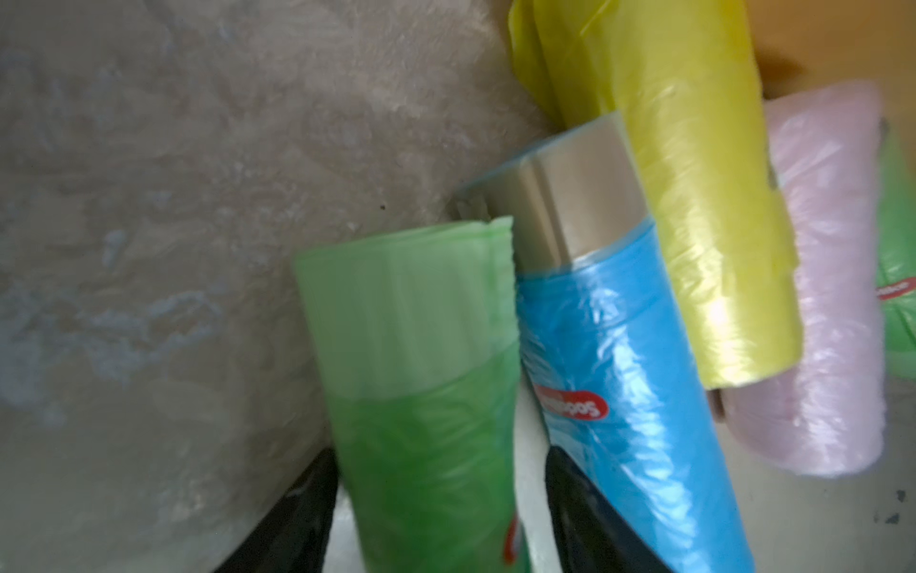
the yellow roll at [656, 60] gripper-relative location - Right: 2.1 inches, up: 3.8 inches, forward: 1.3 inches
the blue roll at [606, 349] gripper-relative location - Right: 1.5 inches, up: 1.6 inches, back: 0.1 inches
the pink roll at [809, 416] offset from gripper (L/R) - Right: 5.4 inches
